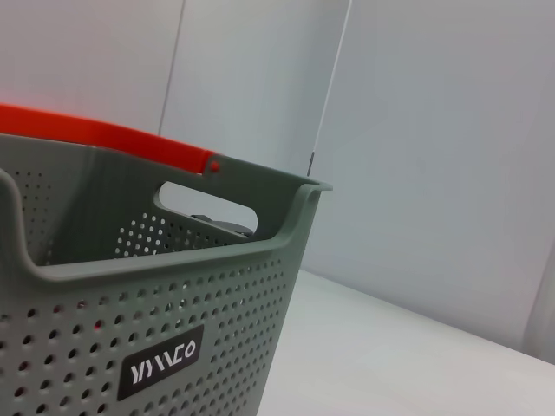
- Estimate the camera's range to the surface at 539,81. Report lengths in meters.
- Looks like 0.754 m.
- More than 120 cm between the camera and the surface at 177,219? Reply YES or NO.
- NO
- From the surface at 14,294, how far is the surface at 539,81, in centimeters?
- It comes to 77.0 cm.
